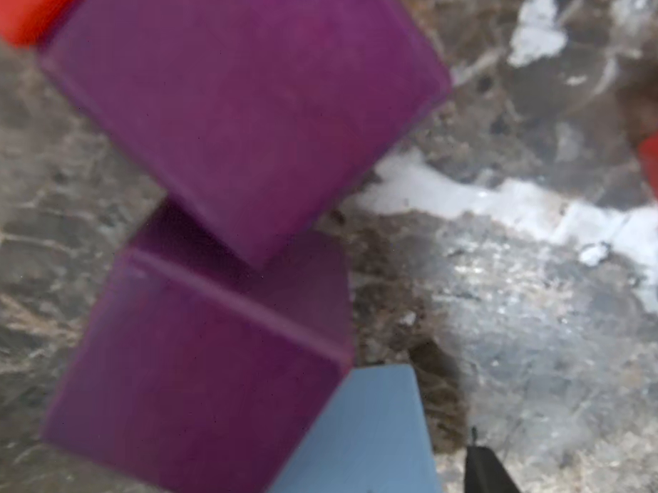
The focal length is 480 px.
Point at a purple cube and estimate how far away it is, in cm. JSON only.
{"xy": [200, 385], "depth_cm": 5.6}
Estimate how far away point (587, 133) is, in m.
0.080
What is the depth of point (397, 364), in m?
0.093
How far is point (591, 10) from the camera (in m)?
0.073
